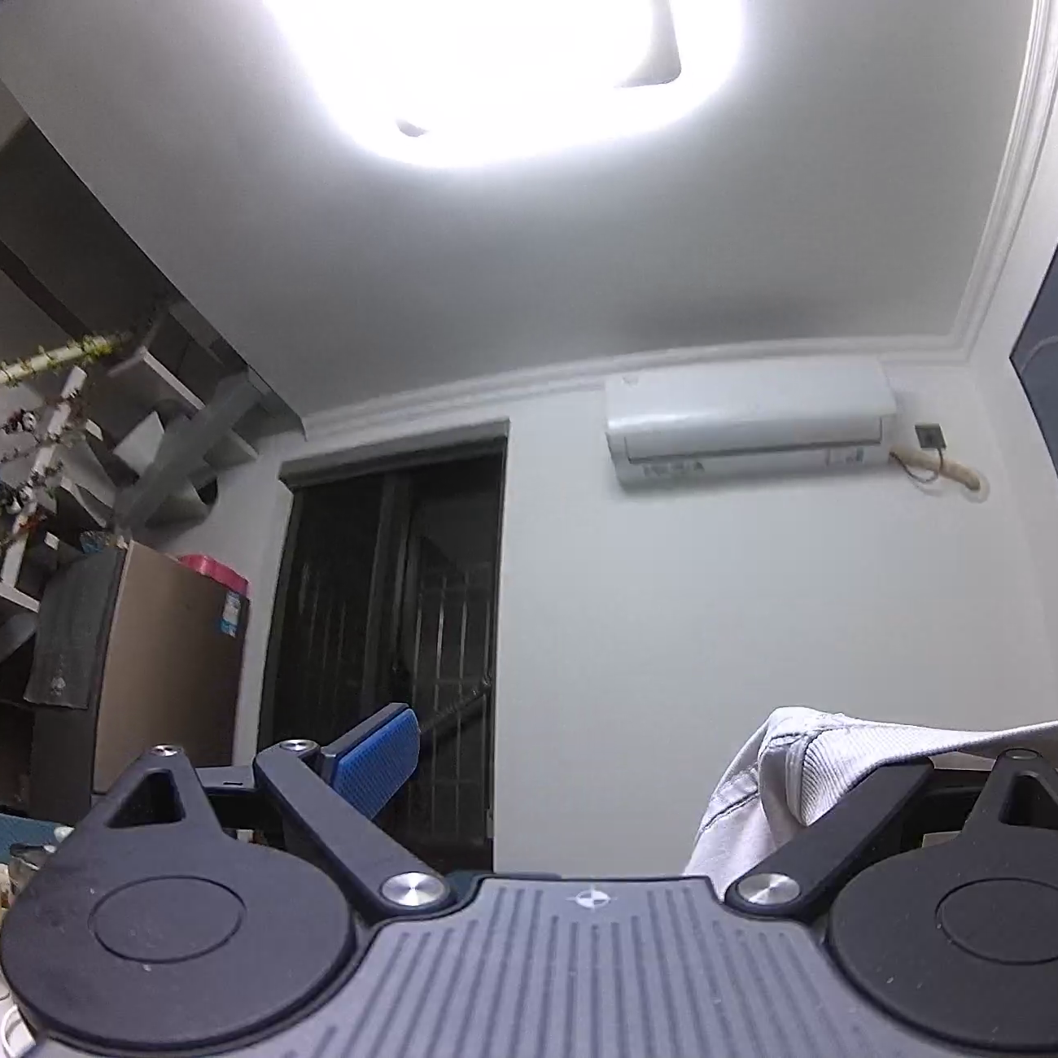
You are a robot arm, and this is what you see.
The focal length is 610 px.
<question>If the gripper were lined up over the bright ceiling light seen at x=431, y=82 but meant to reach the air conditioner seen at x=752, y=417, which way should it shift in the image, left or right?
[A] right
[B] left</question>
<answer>A</answer>
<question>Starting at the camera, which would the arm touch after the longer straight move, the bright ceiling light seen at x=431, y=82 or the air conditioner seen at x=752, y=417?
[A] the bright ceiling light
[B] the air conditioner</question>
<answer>B</answer>
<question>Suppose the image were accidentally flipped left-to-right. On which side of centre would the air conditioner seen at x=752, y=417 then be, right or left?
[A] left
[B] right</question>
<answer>A</answer>
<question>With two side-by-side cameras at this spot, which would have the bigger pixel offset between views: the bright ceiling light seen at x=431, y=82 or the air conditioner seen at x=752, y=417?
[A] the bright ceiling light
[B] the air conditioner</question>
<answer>A</answer>
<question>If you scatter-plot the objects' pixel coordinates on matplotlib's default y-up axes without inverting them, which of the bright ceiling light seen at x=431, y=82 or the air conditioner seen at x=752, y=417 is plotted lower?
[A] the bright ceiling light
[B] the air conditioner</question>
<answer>A</answer>
